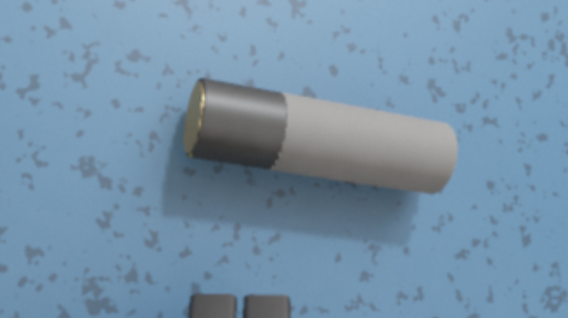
<question>How far off is the battery at (317, 137) from whoever took this picture? Tell me briefly.</question>
<answer>Approximately 128 millimetres.</answer>
<question>What's the z-distance of the spot at (402, 149) from the camera? Answer in a sentence.</question>
<answer>I'd say 134 millimetres.</answer>
<question>The spot at (409, 152) or the spot at (518, 284): which one is farther away from the camera? Tell me briefly.</question>
<answer>the spot at (518, 284)</answer>
<question>Can you tell how far the spot at (539, 31) is from the camera? Answer in a sentence.</question>
<answer>The depth is 168 millimetres.</answer>
<question>What is the depth value of the spot at (51, 102)? Answer in a sentence.</question>
<answer>I'd estimate 127 millimetres.</answer>
<question>How far from the battery at (317, 137) is the spot at (402, 149)? Tell me briefly.</question>
<answer>~17 millimetres</answer>
